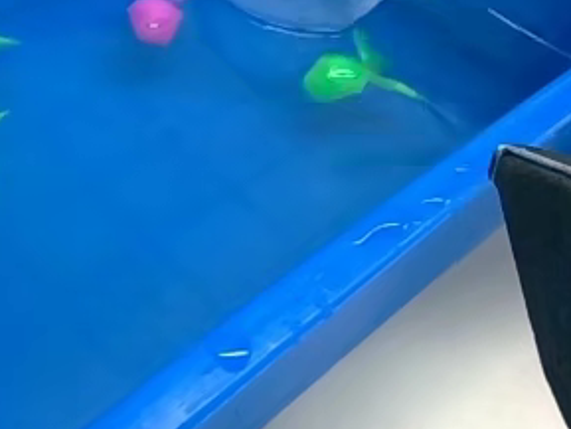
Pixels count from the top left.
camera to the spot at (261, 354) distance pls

about 0.126 meters

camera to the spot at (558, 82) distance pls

about 0.201 meters

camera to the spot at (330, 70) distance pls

about 0.257 meters

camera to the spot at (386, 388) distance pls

about 0.209 meters

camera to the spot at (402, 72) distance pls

about 0.287 meters

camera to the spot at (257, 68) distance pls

about 0.270 meters

